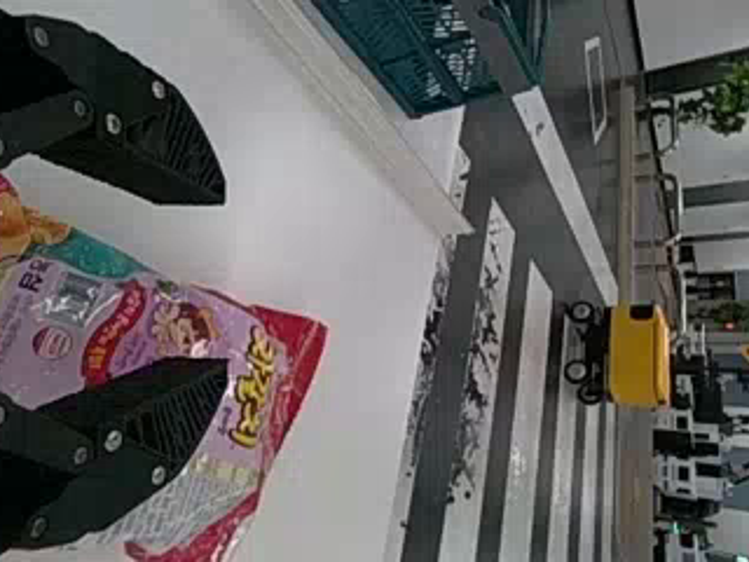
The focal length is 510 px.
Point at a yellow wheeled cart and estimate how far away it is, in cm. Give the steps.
Pixel: (621, 373)
Opposite edges: (617, 400), (620, 304)
Apparent span = sqrt((620 - 617)**2 + (400 - 304)**2) = 96 px
True span ~ 75.4 cm
Depth = focal length * true span / apparent span = 510 * 75.4 / 96 = 400.6 cm
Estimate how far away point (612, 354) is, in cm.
392.0
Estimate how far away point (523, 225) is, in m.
3.360
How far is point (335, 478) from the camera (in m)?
0.469
